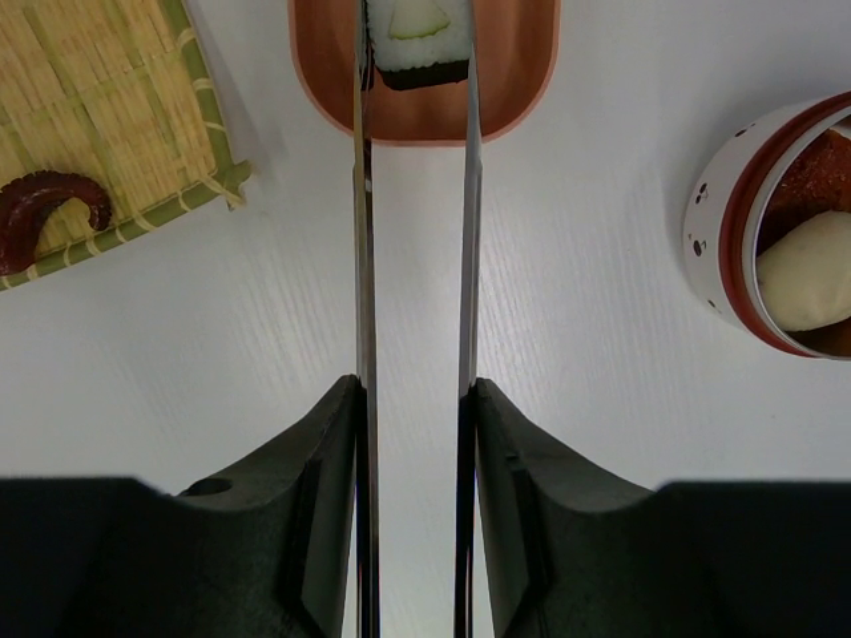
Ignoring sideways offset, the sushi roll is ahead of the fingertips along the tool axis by 124 millimetres.
